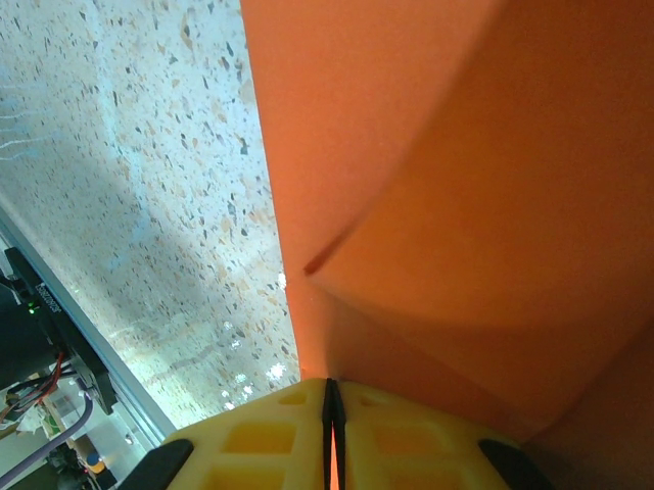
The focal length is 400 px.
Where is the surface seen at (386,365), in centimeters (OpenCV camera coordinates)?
(1.1, 2.2, 7.6)

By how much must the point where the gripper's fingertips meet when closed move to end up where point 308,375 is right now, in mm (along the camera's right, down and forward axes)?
(-6, -3, 7)

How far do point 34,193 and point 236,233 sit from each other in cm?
21.9

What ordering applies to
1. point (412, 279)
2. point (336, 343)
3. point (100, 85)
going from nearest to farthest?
point (412, 279)
point (336, 343)
point (100, 85)

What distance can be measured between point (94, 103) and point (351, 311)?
4.34 inches

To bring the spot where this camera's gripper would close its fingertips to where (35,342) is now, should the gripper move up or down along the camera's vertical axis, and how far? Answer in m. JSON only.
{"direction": "down", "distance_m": 0.046}

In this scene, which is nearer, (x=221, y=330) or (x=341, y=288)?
(x=341, y=288)

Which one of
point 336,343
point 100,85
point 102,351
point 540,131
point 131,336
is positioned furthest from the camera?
point 102,351

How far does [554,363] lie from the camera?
0.053m

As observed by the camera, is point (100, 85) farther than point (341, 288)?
Yes

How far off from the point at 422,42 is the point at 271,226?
0.050m

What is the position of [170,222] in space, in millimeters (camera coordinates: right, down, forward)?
(-48, -8, 122)

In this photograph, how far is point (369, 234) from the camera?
0.215ft

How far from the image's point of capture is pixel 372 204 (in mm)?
63

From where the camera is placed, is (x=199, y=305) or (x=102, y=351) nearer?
(x=199, y=305)

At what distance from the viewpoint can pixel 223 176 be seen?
9.2cm

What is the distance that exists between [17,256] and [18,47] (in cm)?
30.6

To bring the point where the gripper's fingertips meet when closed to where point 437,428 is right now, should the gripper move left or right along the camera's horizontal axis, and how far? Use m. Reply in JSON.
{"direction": "right", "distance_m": 0.017}

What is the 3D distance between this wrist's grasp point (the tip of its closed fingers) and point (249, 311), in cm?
3.3

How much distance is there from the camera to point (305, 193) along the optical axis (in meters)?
0.073

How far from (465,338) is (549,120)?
3.3 centimetres

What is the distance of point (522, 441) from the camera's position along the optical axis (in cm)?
6.2

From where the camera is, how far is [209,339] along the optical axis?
0.452ft

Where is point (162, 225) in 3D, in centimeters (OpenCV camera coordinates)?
(-5.3, -0.8, 12.7)

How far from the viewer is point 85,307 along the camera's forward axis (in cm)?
27.6

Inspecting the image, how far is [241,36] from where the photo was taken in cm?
7.0
